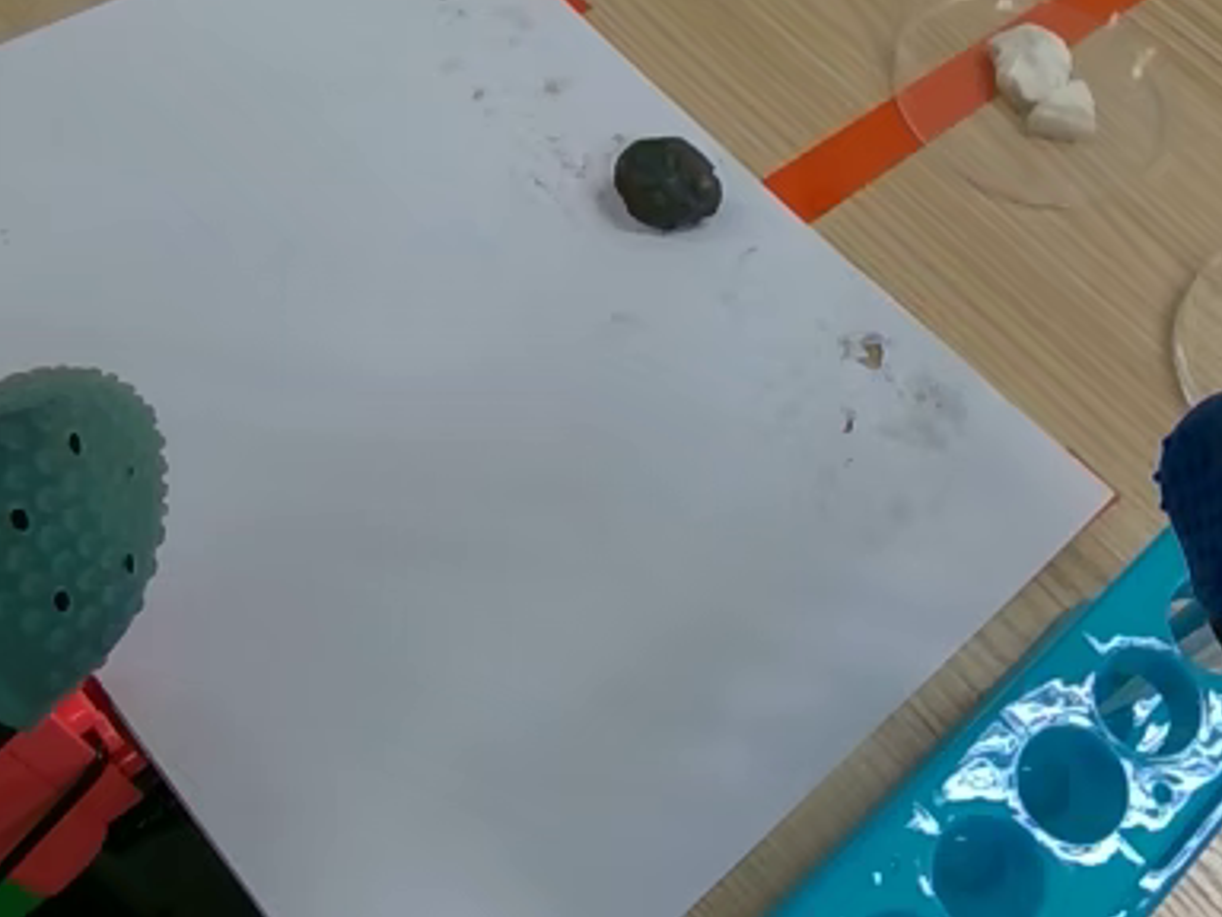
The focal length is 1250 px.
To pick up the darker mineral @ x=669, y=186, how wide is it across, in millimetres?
It's about 29 mm across.

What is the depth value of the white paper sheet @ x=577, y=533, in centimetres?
It's roughly 30.3 cm from the lens.

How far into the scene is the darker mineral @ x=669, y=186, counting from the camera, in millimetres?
About 341 mm from the camera.

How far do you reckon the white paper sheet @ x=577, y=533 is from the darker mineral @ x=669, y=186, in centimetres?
It comes to 10.0 cm.

